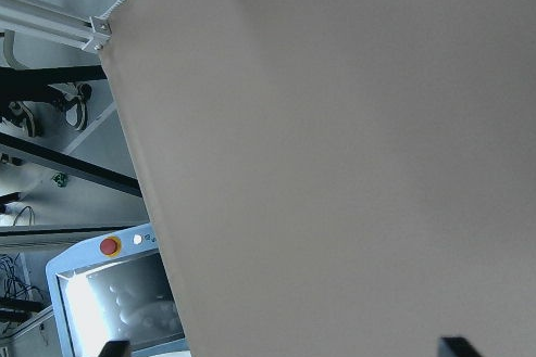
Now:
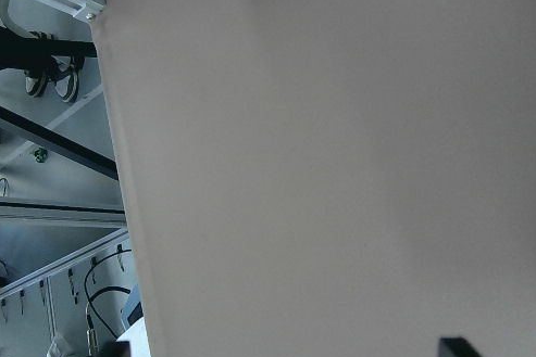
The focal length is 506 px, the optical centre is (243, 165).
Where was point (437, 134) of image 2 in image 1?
[441, 125]
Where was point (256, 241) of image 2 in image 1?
[280, 245]
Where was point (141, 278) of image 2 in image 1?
[176, 291]
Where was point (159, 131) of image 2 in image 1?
[176, 150]
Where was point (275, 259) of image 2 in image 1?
[301, 260]
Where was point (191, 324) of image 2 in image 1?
[228, 330]
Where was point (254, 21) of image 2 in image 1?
[255, 35]
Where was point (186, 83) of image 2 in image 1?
[196, 100]
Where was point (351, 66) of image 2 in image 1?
[352, 69]
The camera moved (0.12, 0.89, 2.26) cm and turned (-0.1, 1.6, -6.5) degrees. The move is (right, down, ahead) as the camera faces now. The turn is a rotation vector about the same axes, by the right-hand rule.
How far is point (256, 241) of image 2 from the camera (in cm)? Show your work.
Same point in image 1: (280, 245)
Lens distortion: small
Corrected for the turn = (280, 245) rotated by (0.1, -1.6, 6.5) degrees = (257, 247)
Parallax in y = 247 − 241 = 6 px, too small to triangulate
Depth by eye ≈ 47.1 cm
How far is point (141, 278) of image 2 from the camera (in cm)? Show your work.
Same point in image 1: (176, 291)
Lens distortion: small
Corrected for the turn = (176, 291) rotated by (0.1, -1.6, 6.5) degrees = (148, 281)
Parallax in x = 148 − 141 = 7 px, too small to triangulate
Depth by eye ≈ 54.3 cm
